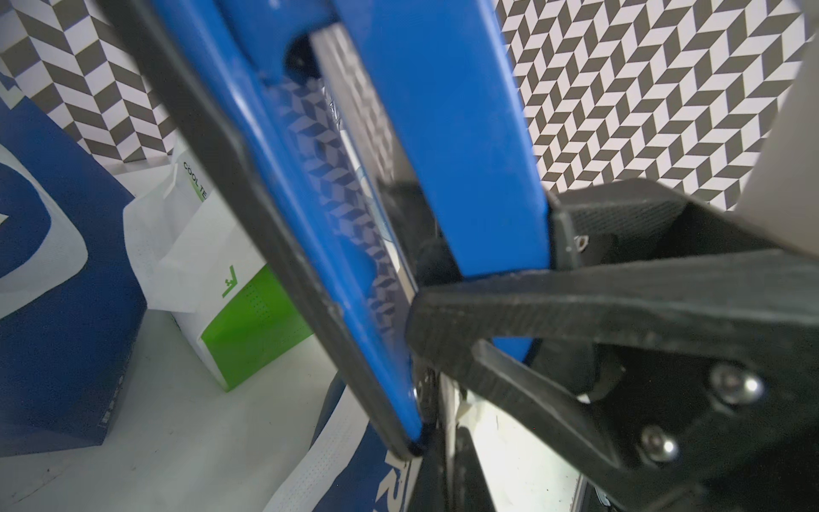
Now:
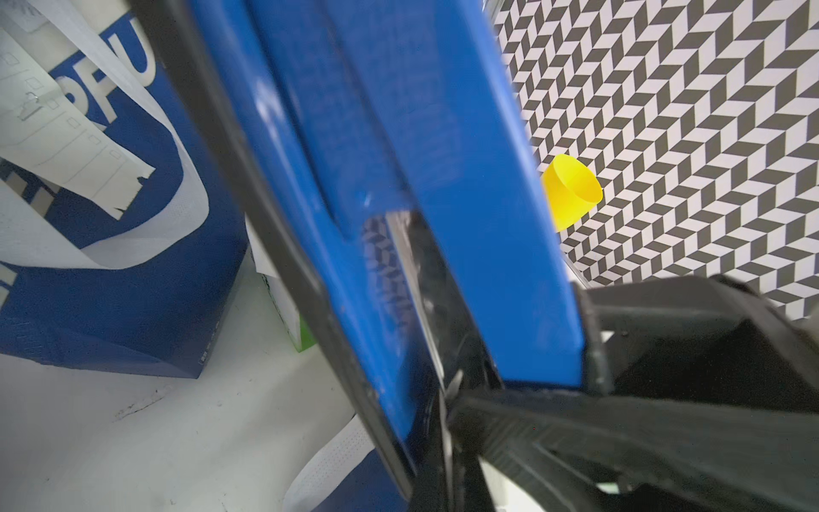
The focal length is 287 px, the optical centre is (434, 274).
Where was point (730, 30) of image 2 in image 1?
[590, 39]
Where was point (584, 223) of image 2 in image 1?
hidden
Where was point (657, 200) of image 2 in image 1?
[564, 188]
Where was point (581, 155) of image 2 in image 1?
hidden
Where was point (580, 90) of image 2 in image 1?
hidden
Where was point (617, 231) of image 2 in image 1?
hidden
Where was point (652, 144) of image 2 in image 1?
[551, 140]
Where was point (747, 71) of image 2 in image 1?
[609, 71]
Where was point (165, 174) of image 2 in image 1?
[25, 220]
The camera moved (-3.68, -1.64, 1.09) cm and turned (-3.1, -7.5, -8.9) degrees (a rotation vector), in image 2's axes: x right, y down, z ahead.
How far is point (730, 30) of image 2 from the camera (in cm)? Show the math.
In image 1: (590, 39)
Lens distortion: small, but non-square pixels can throw off triangulation
Estimated depth ≈ 35.9 cm
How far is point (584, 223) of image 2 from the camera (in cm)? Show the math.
In image 1: hidden, so can't triangulate
Estimated depth ≈ 57.1 cm
